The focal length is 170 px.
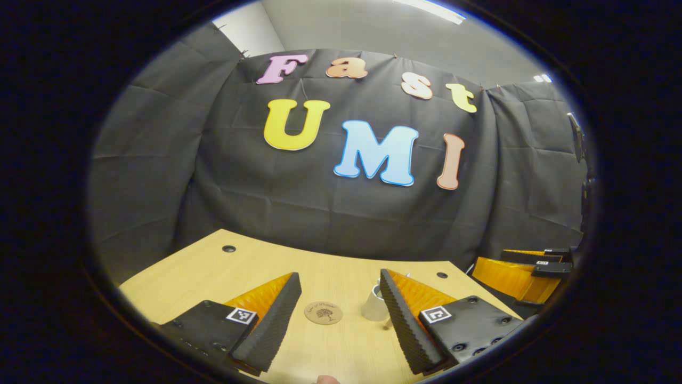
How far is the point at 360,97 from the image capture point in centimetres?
78.5

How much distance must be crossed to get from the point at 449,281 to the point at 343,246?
0.575 meters

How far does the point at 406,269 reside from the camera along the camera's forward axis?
27.72 inches

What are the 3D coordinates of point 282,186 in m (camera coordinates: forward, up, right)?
(0.817, 0.054, -0.295)

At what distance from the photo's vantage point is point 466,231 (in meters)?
0.836

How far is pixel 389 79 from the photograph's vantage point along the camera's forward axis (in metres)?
0.769

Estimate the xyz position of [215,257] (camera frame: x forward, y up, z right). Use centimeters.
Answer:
(47.0, -26.1, -47.2)

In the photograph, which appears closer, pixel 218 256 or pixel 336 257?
pixel 218 256

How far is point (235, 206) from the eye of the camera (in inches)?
32.02

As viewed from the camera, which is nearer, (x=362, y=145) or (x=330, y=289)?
(x=330, y=289)

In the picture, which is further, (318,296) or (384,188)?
(384,188)

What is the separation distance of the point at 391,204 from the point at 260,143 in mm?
772

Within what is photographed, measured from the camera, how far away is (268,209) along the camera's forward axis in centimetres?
82.4

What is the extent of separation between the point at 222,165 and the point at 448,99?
1.465 m

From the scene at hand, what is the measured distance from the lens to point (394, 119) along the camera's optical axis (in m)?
0.802

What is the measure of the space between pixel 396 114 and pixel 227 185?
103.3cm

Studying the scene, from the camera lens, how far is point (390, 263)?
0.757 meters
